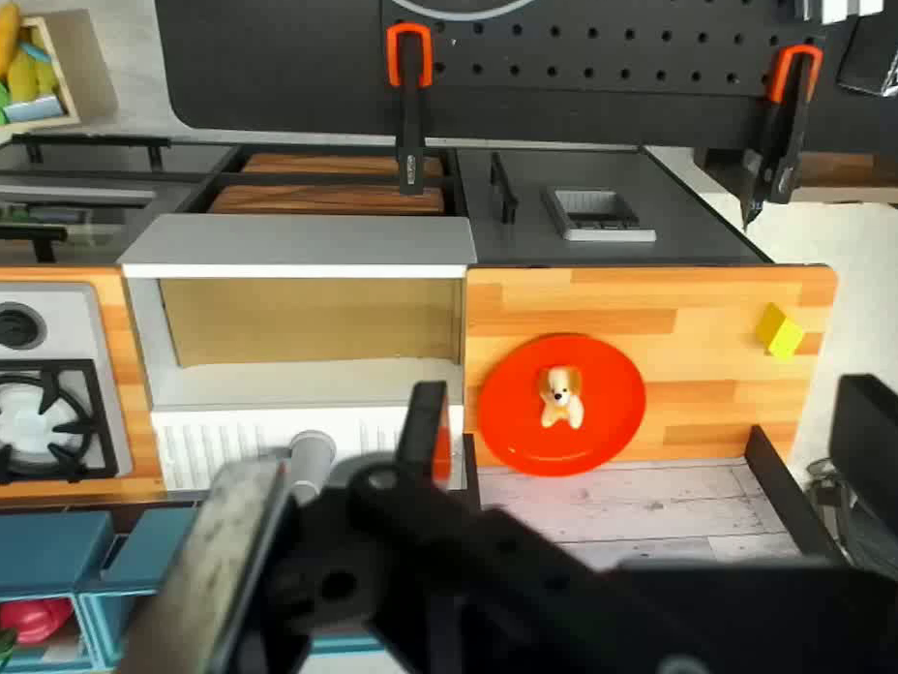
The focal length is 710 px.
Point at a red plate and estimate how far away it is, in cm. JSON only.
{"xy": [559, 449], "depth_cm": 80.3}
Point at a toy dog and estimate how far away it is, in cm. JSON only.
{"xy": [559, 384], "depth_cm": 73.9}
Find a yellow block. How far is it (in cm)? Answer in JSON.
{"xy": [779, 333], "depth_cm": 74.4}
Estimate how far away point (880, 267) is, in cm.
132.9
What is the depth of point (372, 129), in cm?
50.0
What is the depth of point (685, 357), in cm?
77.0
